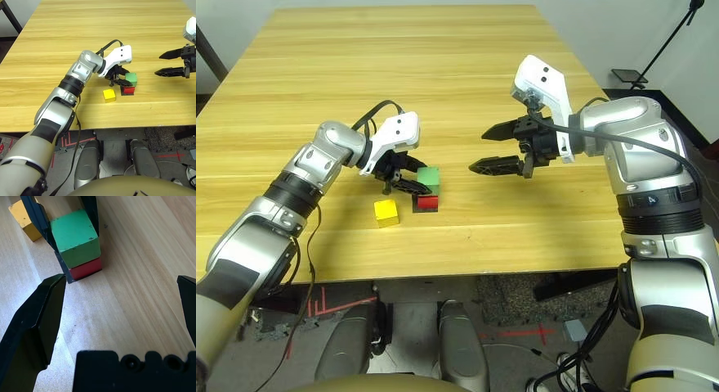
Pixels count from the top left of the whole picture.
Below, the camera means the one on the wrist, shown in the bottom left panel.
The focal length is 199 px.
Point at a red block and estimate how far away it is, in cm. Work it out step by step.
Position in the image: (85, 268)
Edges: (71, 275), (101, 263)
Size in the image = √((101 − 71)² + (275 − 263)²) = 32 px
Real size ≈ 4.0 cm
Depth = focal length × real size / size in the image = 199 × 4.0 / 32 = 24.9 cm
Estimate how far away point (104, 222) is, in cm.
29.6
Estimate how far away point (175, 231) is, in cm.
29.1
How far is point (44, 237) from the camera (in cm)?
20.0
